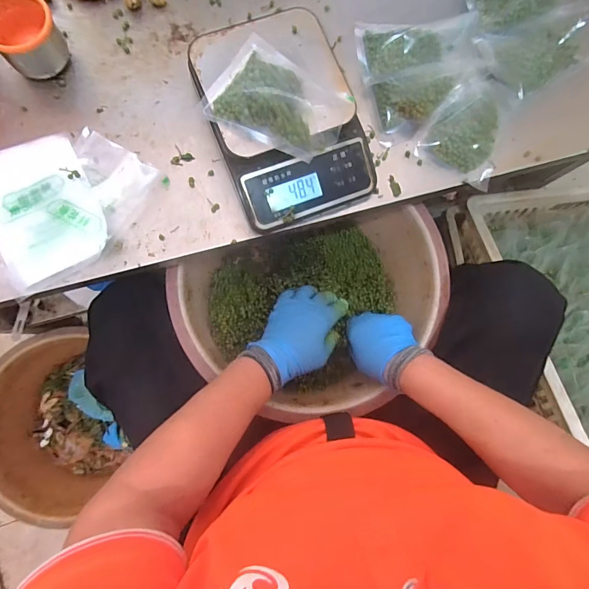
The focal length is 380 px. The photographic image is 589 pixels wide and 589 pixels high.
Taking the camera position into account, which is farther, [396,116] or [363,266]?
[363,266]

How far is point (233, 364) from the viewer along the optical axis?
42.9 cm

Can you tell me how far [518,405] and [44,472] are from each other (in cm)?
86.3

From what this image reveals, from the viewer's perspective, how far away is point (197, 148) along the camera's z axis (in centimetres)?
43.2

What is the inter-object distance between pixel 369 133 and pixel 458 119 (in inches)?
4.04

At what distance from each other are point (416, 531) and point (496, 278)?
0.323 metres

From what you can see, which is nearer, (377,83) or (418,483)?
(418,483)

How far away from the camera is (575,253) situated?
26.47 inches

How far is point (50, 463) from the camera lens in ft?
2.555

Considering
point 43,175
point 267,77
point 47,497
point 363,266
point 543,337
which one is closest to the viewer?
point 267,77

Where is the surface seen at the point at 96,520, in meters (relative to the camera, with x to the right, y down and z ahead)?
(-0.148, 0.169, 0.282)

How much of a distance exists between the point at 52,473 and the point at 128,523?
64.0cm

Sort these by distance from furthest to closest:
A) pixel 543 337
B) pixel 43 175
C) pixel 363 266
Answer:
1. pixel 363 266
2. pixel 543 337
3. pixel 43 175

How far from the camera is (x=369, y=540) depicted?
0.780 feet

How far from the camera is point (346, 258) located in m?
0.642

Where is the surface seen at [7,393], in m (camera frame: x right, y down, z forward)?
(-0.539, 0.187, 0.708)

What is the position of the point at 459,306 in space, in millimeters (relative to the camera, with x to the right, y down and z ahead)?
(213, 15, 484)

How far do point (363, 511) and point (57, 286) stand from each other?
0.363 m

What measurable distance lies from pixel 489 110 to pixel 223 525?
0.497 meters

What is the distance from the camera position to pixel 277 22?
40.3 centimetres

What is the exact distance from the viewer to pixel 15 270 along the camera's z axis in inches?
15.23

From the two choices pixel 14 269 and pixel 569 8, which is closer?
pixel 14 269

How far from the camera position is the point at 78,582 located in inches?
8.66
